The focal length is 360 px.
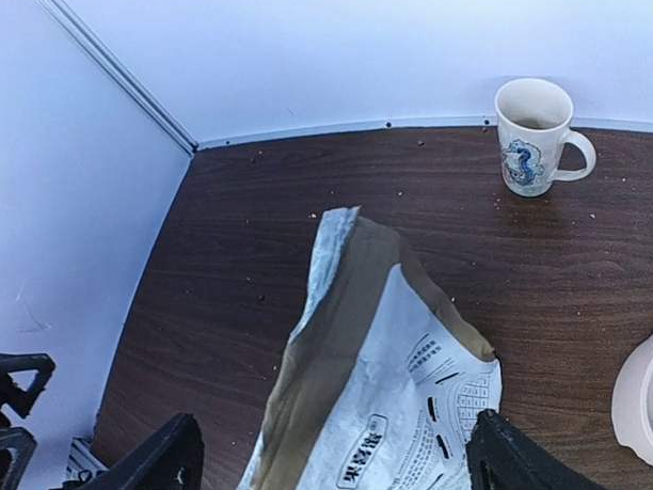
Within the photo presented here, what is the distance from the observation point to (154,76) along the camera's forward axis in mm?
634

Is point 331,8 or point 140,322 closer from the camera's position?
point 331,8

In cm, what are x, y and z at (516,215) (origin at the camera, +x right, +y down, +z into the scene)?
(25.5, -4.0, 43.9)

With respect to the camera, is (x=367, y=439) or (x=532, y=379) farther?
(x=532, y=379)

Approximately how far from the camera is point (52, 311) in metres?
0.544

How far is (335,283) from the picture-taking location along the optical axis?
157 millimetres

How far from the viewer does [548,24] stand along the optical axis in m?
0.355

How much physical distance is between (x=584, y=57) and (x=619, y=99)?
104 millimetres

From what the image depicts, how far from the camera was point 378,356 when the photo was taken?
0.530 ft

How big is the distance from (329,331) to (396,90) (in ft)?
1.655

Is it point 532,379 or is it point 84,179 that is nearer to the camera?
point 532,379

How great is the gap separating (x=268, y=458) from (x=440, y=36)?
1.713 ft

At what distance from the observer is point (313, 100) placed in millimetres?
618

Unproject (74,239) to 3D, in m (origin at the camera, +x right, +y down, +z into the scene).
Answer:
(-0.491, -0.009, 0.588)

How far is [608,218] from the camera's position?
0.380 metres

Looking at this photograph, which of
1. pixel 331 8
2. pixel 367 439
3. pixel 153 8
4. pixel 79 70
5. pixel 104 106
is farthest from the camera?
pixel 104 106

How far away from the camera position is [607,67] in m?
0.368

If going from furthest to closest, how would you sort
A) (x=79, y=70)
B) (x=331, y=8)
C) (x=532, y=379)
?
(x=79, y=70), (x=331, y=8), (x=532, y=379)

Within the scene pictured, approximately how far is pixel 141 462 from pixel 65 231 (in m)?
0.685

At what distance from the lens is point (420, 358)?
197 mm

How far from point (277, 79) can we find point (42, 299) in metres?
0.595

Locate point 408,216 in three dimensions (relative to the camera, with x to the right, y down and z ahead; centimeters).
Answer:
(11.5, -4.1, 50.4)

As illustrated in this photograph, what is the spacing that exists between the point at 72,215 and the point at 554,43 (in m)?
0.860
